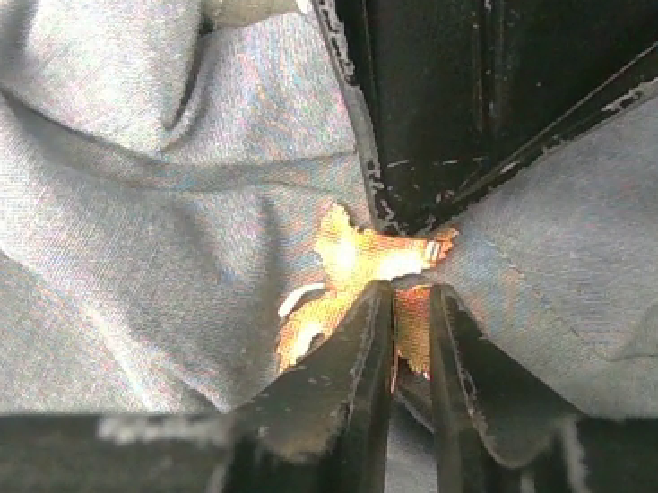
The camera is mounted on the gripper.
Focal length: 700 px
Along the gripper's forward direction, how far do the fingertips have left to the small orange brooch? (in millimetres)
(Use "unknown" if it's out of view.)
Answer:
6 mm.
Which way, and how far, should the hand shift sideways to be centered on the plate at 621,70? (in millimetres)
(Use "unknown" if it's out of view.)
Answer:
unknown
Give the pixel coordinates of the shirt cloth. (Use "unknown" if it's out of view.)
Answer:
33,146
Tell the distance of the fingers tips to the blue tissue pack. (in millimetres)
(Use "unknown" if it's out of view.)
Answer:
unknown
